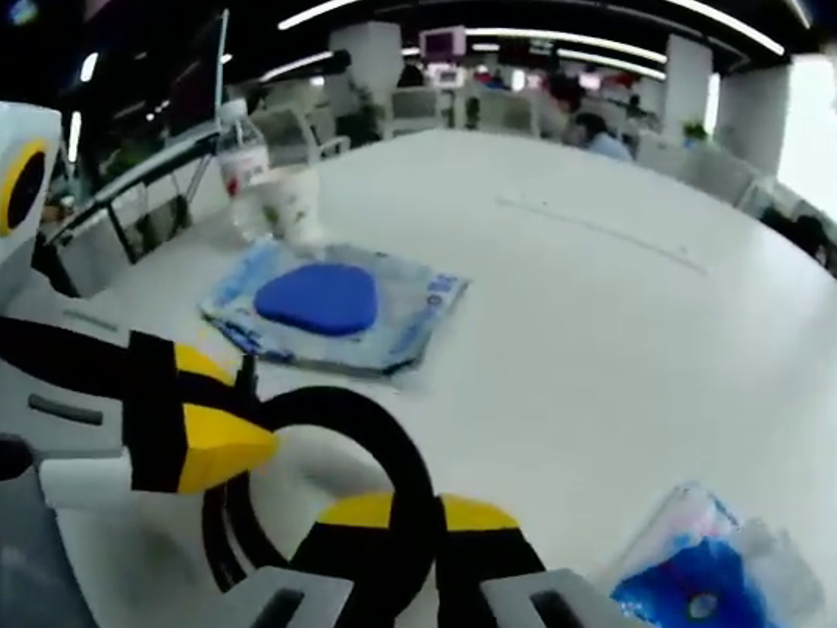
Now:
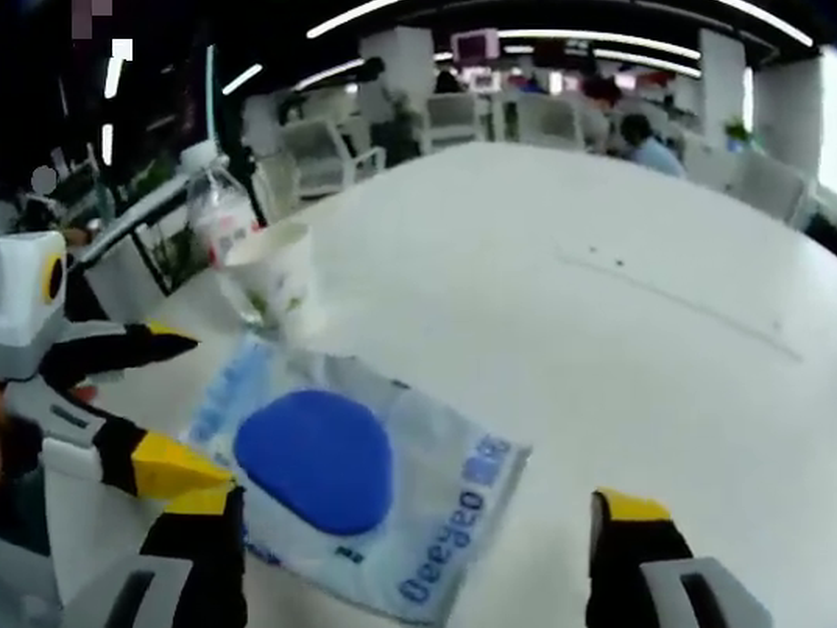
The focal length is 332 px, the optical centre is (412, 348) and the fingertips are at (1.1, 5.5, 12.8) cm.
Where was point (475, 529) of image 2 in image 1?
[438, 311]
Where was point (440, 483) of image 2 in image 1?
[411, 299]
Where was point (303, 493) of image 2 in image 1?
[312, 313]
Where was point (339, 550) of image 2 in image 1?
[339, 341]
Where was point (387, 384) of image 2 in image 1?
[372, 254]
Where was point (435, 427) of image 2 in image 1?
[406, 273]
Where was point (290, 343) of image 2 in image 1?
[294, 244]
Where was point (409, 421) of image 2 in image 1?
[388, 272]
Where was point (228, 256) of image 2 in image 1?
[251, 180]
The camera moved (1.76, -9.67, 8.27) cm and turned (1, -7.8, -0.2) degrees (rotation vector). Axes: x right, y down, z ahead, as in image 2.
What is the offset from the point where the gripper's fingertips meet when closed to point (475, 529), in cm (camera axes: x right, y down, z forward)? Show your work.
Same point in image 1: (438, 311)
Lens distortion: too large to triangulate
Estimated depth ≈ 12.3 cm
Right of the camera ≈ 2.7 cm
Down from the camera ≈ 7.6 cm
From the fingertips = (right, down, depth) - fingertips = (2.7, 7.6, 12.3) - (1.1, 5.5, 12.8) = (1.6, 2.1, -0.5) cm
Between the fingers? no
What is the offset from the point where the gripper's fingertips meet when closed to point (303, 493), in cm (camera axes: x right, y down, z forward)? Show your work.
Same point in image 1: (312, 313)
Lens distortion: too large to triangulate
Estimated depth ≈ 15.5 cm
Right of the camera ≈ -5.7 cm
Down from the camera ≈ 7.6 cm
From the fingertips = (right, down, depth) - fingertips = (-5.7, 7.6, 15.5) - (1.1, 5.5, 12.8) = (-6.8, 2.1, 2.7) cm
Between the fingers? no
